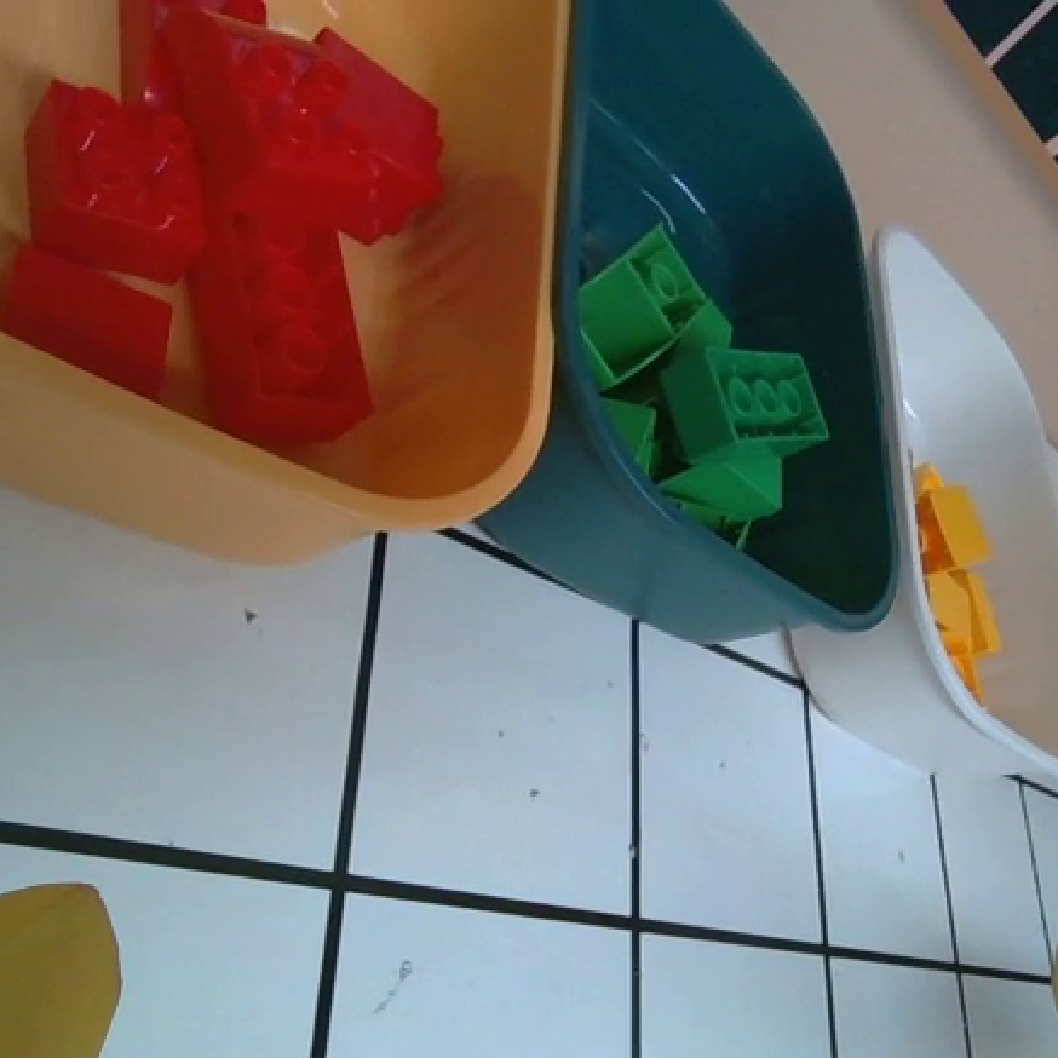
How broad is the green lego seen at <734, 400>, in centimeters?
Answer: 3.2 cm
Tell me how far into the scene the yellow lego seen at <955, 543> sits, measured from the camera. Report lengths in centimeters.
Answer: 36.6 cm
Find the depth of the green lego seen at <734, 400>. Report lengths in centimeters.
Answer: 30.1 cm
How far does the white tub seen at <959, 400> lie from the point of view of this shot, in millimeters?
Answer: 517 mm
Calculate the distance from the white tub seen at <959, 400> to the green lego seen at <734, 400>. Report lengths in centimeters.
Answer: 27.2 cm
